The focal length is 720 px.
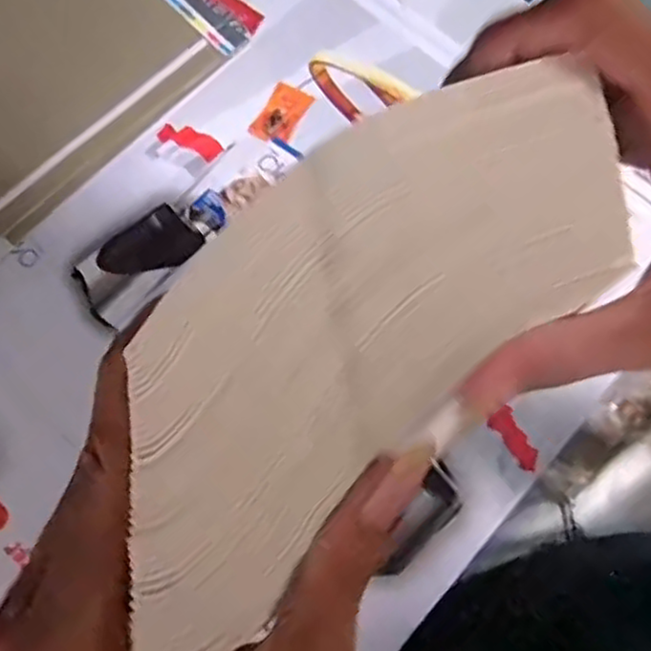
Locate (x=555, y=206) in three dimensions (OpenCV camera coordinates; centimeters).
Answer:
(6.0, -3.1, 19.1)

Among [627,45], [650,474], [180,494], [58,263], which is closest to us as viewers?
[180,494]

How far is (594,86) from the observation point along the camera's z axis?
197mm

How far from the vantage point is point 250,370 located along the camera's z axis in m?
0.18

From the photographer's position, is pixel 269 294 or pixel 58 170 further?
pixel 58 170

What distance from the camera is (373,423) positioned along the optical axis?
7.06 inches

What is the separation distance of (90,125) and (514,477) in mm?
326

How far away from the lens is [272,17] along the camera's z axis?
0.45 meters

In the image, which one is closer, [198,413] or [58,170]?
[198,413]

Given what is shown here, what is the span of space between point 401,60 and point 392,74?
11 millimetres

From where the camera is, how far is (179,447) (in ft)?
0.57

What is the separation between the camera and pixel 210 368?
177mm

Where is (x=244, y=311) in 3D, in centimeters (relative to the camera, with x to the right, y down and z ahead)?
(-2.1, -0.4, 18.0)

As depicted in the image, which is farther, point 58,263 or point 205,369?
point 58,263

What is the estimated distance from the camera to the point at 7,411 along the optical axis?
39.1 cm

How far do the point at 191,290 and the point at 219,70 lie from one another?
30.1cm

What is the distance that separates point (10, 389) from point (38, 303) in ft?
0.16

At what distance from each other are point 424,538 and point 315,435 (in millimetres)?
228

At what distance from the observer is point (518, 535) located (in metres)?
0.57

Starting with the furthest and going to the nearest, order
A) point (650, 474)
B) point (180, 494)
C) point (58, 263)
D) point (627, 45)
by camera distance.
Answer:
point (650, 474) → point (58, 263) → point (627, 45) → point (180, 494)

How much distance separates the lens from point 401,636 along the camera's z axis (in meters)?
0.36

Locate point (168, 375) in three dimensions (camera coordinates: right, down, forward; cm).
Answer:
(-3.8, 1.2, 17.5)

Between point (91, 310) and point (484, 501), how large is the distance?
0.24 metres
